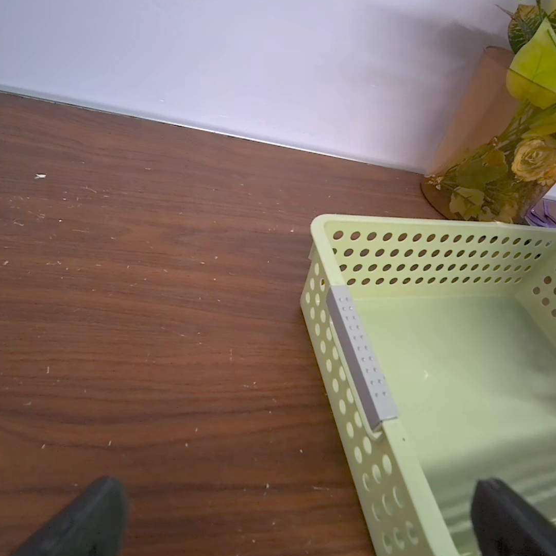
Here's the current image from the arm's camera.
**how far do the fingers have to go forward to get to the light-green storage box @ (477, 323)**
approximately 23.8 cm

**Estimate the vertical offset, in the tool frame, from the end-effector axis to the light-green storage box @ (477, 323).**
10.2 cm down

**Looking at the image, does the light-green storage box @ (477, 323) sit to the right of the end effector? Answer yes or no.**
yes

